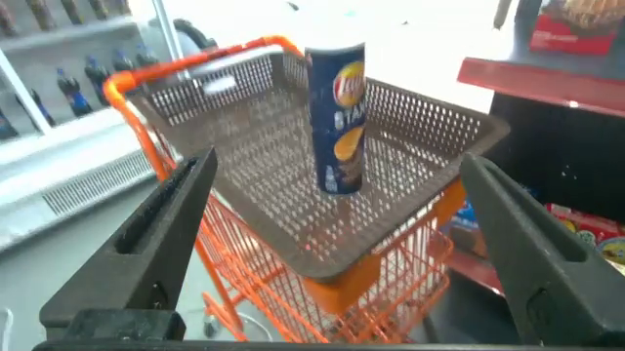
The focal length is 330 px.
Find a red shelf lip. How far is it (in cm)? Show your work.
Pixel: (521, 81)
Edges: (540, 101), (545, 68)
Size in the image = √((545 - 540)² + (101 - 68)²) = 33 px
True size ≈ 4.5 cm
Distance from the camera = focal length × true size / size in the image = 330 × 4.5 / 33 = 45.0 cm
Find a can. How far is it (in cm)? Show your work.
Pixel: (337, 113)
Edges: (309, 120), (365, 118)
Size in the image = √((365 - 309)² + (120 - 118)²) = 56 px
True size ≈ 6.6 cm
Distance from the camera = focal length × true size / size in the image = 330 × 6.6 / 56 = 38.9 cm
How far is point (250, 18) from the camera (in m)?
1.927
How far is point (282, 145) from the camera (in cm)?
56.6
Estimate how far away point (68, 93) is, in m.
1.465
